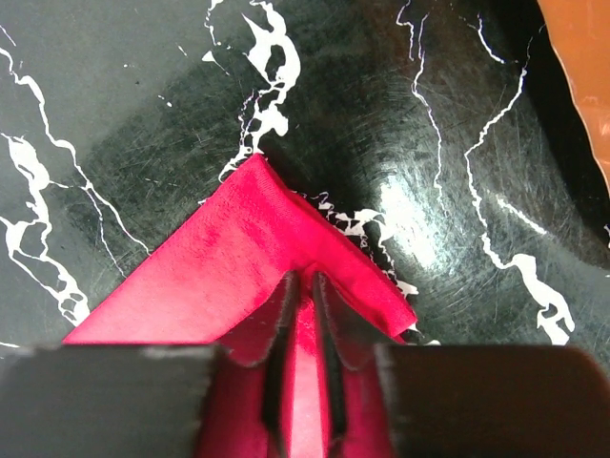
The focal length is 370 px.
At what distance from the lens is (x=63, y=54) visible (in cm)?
13.1

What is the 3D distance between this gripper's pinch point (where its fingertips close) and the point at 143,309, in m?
0.07

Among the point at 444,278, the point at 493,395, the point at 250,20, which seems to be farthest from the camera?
the point at 444,278

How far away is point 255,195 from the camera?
0.14m

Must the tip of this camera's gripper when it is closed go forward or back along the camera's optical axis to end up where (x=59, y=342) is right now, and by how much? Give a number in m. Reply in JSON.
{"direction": "forward", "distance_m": 0.029}

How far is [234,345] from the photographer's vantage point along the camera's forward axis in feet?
0.26

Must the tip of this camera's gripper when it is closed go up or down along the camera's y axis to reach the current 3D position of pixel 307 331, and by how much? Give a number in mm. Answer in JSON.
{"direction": "down", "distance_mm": 20}

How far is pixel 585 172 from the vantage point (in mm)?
134

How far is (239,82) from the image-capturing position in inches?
5.14

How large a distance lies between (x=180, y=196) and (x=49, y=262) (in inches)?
2.79

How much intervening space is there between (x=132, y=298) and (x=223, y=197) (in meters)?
0.06

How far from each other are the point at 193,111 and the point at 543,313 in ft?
0.53

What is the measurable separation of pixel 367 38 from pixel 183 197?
3.49 inches

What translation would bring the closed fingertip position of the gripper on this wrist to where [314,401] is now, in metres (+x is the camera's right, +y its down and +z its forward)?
(0.004, 0.057, 0.021)

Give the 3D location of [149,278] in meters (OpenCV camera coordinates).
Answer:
(-0.066, 0.019, 0.154)

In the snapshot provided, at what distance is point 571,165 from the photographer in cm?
13.3

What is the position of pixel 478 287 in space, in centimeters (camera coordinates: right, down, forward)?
(7.0, 2.3, 15.4)

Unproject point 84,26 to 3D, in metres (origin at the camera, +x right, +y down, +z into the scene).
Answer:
(-0.077, -0.071, 0.127)

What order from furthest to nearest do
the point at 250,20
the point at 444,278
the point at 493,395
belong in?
the point at 444,278 > the point at 250,20 > the point at 493,395

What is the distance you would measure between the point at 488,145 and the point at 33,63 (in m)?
0.17

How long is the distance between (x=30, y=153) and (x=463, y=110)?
0.16 metres

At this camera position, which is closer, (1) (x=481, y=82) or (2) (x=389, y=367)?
(2) (x=389, y=367)

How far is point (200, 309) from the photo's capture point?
15.5 centimetres

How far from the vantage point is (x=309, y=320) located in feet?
0.49

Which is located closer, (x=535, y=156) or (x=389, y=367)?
(x=389, y=367)

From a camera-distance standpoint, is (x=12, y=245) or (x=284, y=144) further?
(x=12, y=245)

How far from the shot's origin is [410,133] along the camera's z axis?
0.436 feet
